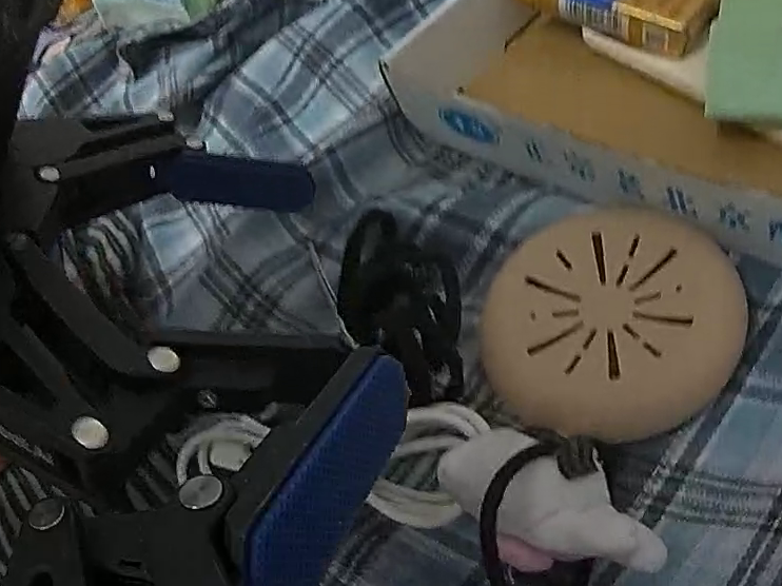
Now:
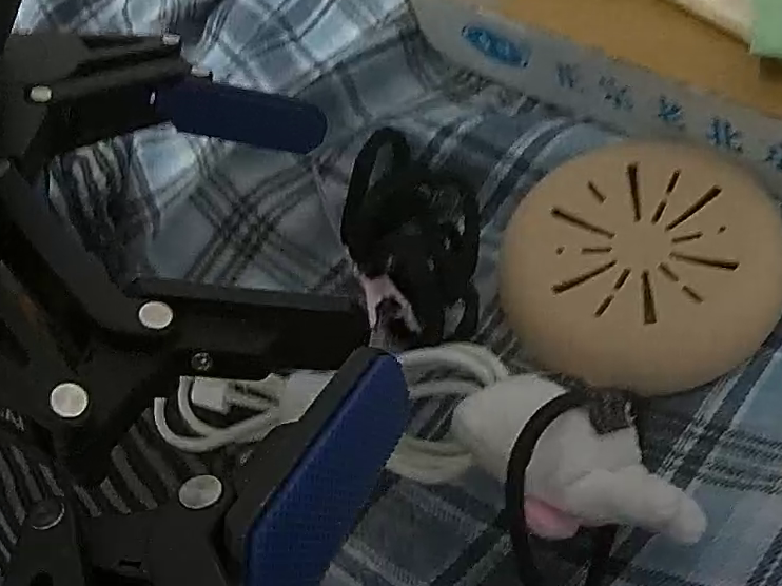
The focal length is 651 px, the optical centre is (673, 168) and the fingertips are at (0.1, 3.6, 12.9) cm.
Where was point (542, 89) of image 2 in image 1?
[515, 162]
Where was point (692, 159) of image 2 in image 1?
[651, 224]
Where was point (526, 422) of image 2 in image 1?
[499, 467]
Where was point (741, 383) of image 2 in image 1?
[704, 427]
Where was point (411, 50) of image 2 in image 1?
[395, 130]
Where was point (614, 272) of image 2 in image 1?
[582, 332]
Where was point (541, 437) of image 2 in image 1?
[513, 480]
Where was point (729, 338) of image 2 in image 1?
[688, 387]
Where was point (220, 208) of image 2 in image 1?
[227, 287]
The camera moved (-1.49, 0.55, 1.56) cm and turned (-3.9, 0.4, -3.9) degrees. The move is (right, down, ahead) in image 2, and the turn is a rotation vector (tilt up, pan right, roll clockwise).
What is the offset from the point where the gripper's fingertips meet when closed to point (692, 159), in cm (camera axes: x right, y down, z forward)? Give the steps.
Match in image 1: (651, 224)
Lens distortion: small
Without the rotation = (651, 224) rotated by (3.9, -0.4, 3.9) degrees = (644, 178)
Shift in x = 644 - 692 = -48 px
Pixels from centre = 644 - 673 = -29 px
Depth = (focal length * move right - pixels from centre * move ahead) / shift = (651 * (-1.49) - (-29) * 1.56) / (-48) = (-969.99 - (-45.24)) / (-48) = -924.75 / (-48) = 19.3 cm
Right of the camera = (x - centre x) * depth / focal length = (692 - 673) * 19.3 / 651 = 0.6 cm
Down from the camera = (y - centre y) * depth / focal length = (159 - 168) * 19.3 / 651 = -0.3 cm
From the fingertips = (right, down, depth) - fingertips = (0.6, -0.3, 19.3) - (0.1, 3.6, 12.9) = (0.5, -3.9, 6.4) cm
Would the fingertips close on that exact spot? no
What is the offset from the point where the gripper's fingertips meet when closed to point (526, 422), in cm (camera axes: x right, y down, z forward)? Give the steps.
Match in image 1: (499, 467)
Lens distortion: too large to triangulate
Estimated depth ~ 11.5 cm
Right of the camera ~ -2.8 cm
Down from the camera ~ 4.8 cm
From the fingertips = (right, down, depth) - fingertips = (-2.8, 4.8, 11.5) - (0.1, 3.6, 12.9) = (-2.9, 1.2, -1.4) cm
Would the fingertips close on that exact spot? maybe
